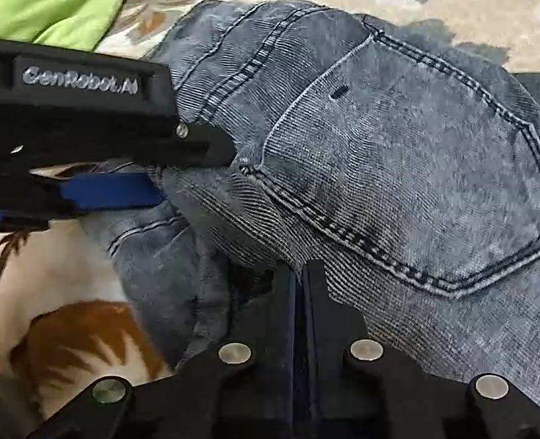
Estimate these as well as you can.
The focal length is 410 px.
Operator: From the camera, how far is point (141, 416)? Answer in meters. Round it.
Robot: The camera is 0.07 metres from point (141, 416).
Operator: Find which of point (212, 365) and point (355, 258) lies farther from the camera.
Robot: That would be point (355, 258).
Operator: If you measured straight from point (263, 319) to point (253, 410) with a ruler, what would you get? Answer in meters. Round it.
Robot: About 0.03 metres apart.
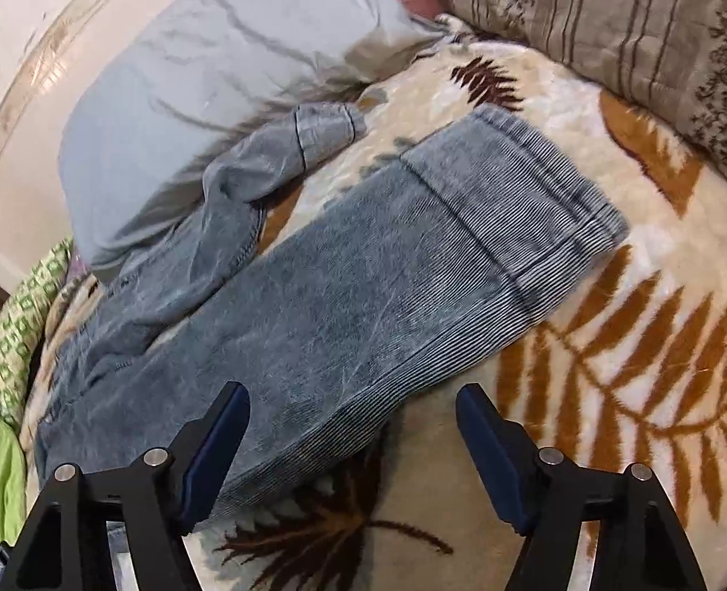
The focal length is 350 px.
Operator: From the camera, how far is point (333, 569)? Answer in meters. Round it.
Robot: The camera is 0.11 metres from point (333, 569).
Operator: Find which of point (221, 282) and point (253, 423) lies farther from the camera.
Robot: That would be point (221, 282).
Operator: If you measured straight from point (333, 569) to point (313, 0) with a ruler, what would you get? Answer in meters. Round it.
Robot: About 0.54 metres apart.
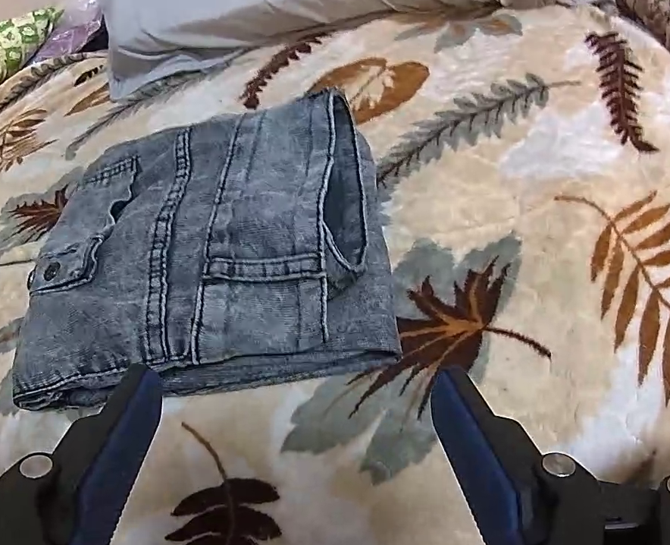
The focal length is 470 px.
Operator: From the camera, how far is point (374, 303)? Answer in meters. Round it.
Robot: The camera is 0.24 metres from point (374, 303).
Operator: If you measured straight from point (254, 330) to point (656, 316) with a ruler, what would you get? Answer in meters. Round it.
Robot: About 0.22 metres apart.
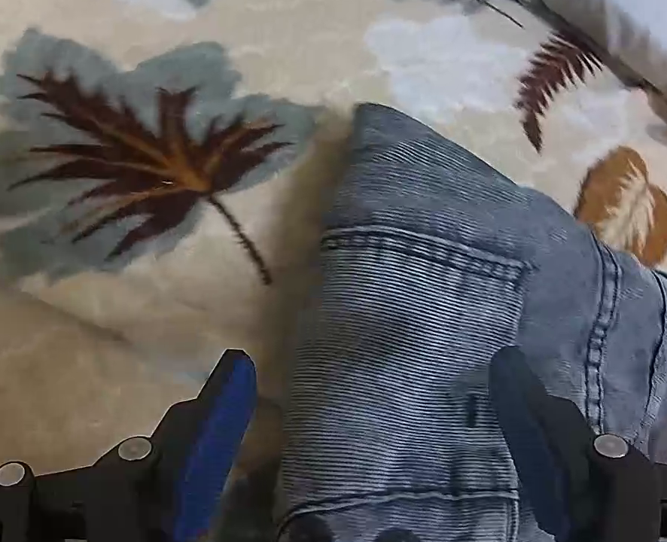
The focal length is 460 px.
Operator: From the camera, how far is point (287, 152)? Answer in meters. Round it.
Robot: The camera is 0.23 metres from point (287, 152).
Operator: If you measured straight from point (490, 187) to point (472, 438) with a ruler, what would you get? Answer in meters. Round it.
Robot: About 0.11 metres apart.
